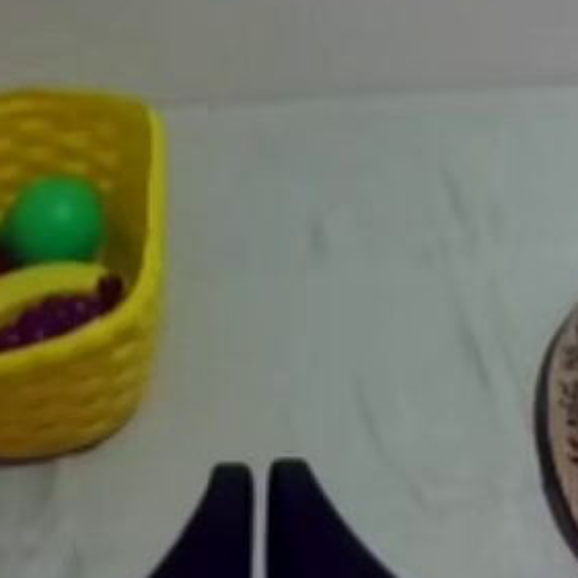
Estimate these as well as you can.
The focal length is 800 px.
> which is smaller irl, the yellow basket at pixel (x=31, y=402) or the green fruit at pixel (x=50, y=229)
(A) the yellow basket
(B) the green fruit
B
> For the green fruit at pixel (x=50, y=229) to reach the yellow basket at pixel (x=31, y=402), which vertical direction in the image does it need to move?
(A) down
(B) up
A
